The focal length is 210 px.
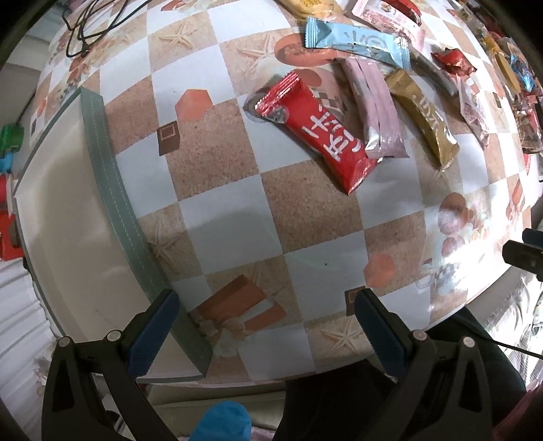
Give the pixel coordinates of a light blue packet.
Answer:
[356, 42]

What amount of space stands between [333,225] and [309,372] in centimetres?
16.8

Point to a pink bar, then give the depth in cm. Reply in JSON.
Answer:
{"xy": [373, 108], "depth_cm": 13.9}

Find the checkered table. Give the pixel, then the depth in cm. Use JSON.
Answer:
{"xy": [305, 210], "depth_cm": 16.0}

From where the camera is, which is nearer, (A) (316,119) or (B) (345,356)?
(A) (316,119)

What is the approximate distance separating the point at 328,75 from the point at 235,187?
5.02 inches

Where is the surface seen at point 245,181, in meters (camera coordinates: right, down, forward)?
(-0.017, -0.038, 0.156)

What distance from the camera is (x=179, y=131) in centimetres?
14.7

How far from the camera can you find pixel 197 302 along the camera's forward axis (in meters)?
0.18

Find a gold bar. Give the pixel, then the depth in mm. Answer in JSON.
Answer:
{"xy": [424, 115], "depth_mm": 132}

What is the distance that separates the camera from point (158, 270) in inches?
6.70

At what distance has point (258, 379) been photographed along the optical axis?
19.5 cm

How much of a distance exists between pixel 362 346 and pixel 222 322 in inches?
6.05

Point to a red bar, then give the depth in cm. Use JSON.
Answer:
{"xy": [319, 132], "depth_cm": 14.4}

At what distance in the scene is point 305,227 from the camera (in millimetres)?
163

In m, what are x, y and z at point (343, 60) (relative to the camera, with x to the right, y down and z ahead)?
(0.068, -0.152, 0.130)

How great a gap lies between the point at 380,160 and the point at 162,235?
0.20 meters

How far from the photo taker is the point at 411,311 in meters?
0.18

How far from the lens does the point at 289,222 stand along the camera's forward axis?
0.16 metres

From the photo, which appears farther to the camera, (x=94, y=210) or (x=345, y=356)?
(x=345, y=356)

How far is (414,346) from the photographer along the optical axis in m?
0.05
